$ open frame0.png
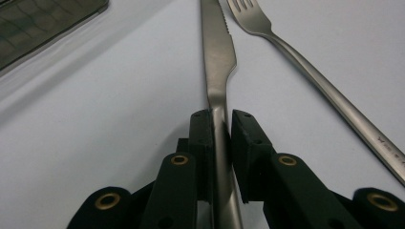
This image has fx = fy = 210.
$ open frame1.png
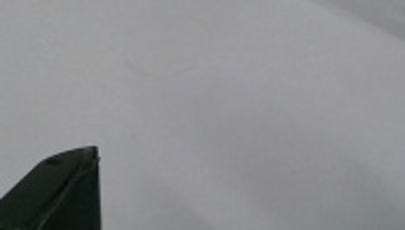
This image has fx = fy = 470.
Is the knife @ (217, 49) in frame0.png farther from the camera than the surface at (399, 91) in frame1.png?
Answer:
no
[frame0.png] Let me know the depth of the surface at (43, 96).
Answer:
12.0 cm
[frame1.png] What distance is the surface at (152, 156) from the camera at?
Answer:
16.7 cm
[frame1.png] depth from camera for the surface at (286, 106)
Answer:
17.5 cm
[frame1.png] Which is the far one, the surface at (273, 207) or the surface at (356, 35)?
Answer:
the surface at (356, 35)
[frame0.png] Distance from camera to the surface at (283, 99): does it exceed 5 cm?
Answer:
yes
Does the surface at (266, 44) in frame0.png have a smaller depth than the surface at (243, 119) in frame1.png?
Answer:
yes
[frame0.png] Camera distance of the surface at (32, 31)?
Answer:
12.3 cm
